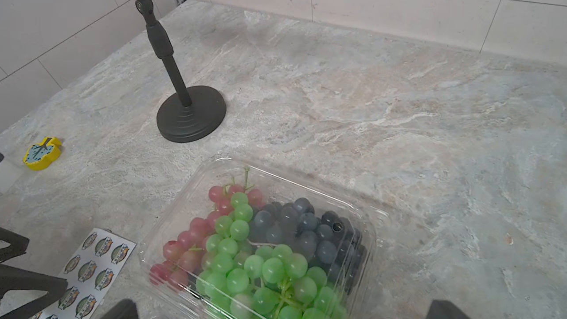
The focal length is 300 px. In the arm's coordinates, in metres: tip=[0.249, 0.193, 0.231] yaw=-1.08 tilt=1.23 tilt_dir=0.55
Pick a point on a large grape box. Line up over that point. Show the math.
Large grape box: pixel (265, 283)
Going straight down, the gripper lands: below the picture
Offset right in the picture ≈ -0.036 m
Offset up in the picture ≈ 0.065 m
Picture right, in the arm's axes = (cos(yaw), sin(yaw)) = (cos(-1.08), sin(-1.08)) = (0.471, -0.882)
Picture up, in the arm's axes = (-sin(yaw), cos(yaw)) = (0.882, 0.471)
Move = offset right · picture right + offset up · picture up = -0.036 · (0.471, -0.882) + 0.065 · (0.882, 0.471) = (0.040, 0.062) m
Goal = tip + move = (0.249, 0.193) + (0.040, 0.062) = (0.289, 0.255) m
Length of the move = √(0.040² + 0.062²) = 0.074 m
Lined up already (within 0.02 m)? 0.074 ≥ 0.02, so no
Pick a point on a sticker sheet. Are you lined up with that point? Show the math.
Sticker sheet: pixel (91, 269)
Going straight down, the gripper lands: below the picture
Offset right in the picture ≈ -0.262 m
Offset up in the picture ≈ 0.113 m
Picture right, in the arm's axes = (cos(yaw), sin(yaw)) = (cos(-1.08), sin(-1.08)) = (0.471, -0.882)
Picture up, in the arm's axes = (-sin(yaw), cos(yaw)) = (0.882, 0.471)
Move = offset right · picture right + offset up · picture up = -0.262 · (0.471, -0.882) + 0.113 · (0.882, 0.471) = (-0.024, 0.284) m
Goal = tip + move = (0.249, 0.193) + (-0.024, 0.284) = (0.225, 0.477) m
Length of the move = √((-0.024)² + 0.284²) = 0.285 m
Lined up (within 0.02 m)? 0.285 ≥ 0.02, so no
